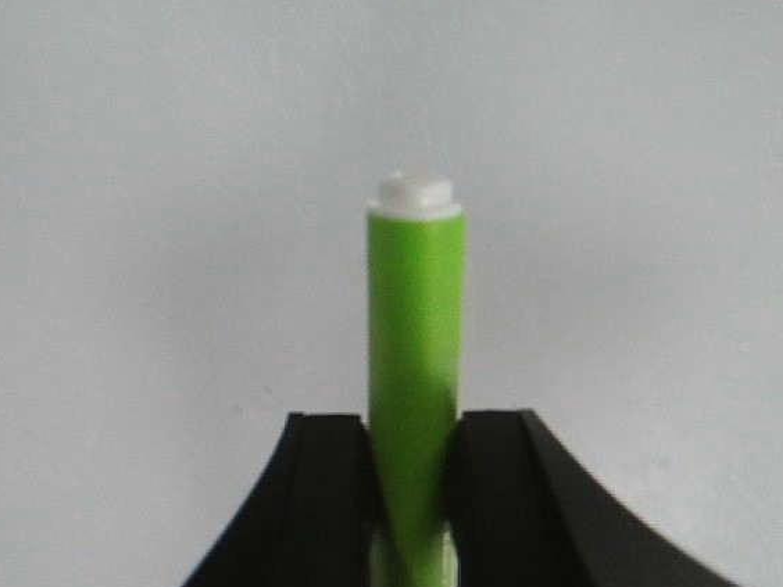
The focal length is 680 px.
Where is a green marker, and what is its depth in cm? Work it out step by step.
Pixel: (415, 221)
Edge pixels: (369, 402), (456, 402)
Apparent size = 456 - 369 = 87 px
True size: about 1.3 cm
Distance = focal length * true size / apparent size = 680 * 1.3 / 87 = 10.2 cm
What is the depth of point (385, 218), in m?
0.09
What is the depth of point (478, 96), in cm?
20.1
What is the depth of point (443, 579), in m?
0.11
